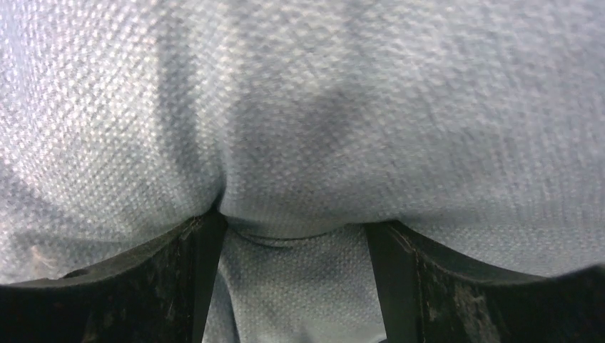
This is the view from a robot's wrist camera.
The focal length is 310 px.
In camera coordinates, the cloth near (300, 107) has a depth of 93 millimeters.
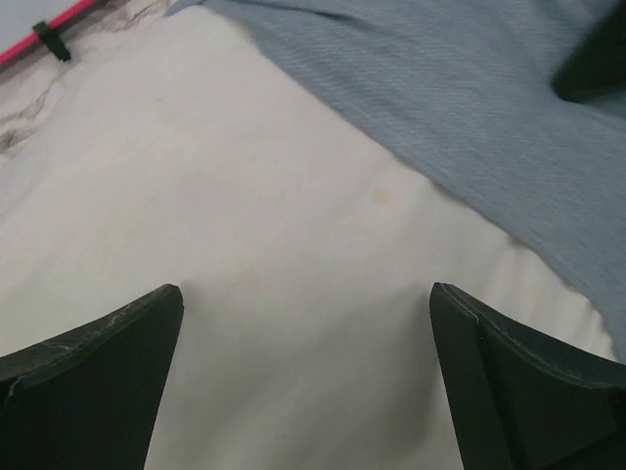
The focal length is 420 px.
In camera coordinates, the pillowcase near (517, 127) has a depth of 184 millimeters.
